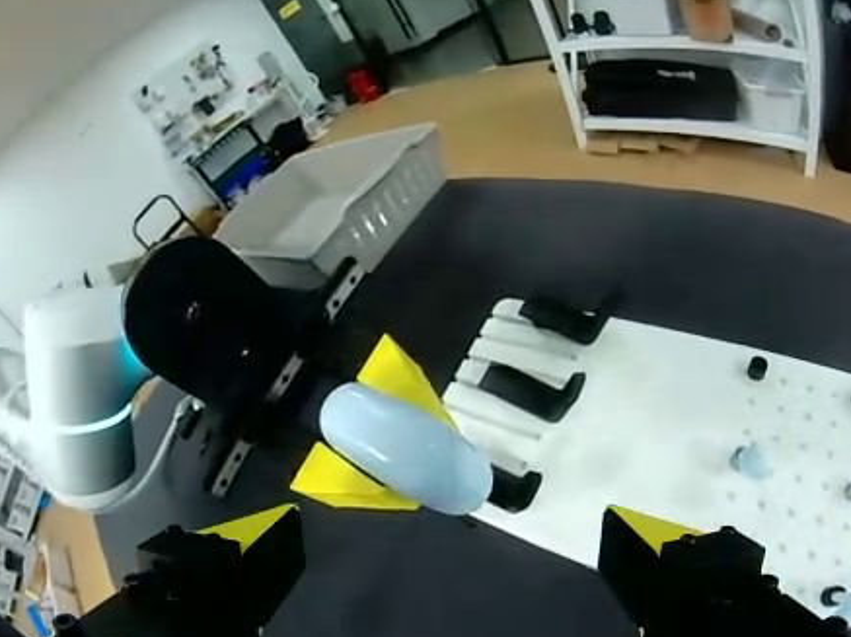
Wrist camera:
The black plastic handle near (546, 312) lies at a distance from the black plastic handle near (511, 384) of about 5.8 cm.
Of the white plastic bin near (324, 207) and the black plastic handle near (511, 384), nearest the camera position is the black plastic handle.
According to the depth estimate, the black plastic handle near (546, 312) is 27.1 cm from the camera.
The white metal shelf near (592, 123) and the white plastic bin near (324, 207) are 164.2 cm apart.
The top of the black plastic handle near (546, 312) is 3.4 cm above the work surface.
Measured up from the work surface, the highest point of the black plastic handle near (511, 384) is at 3.8 cm.
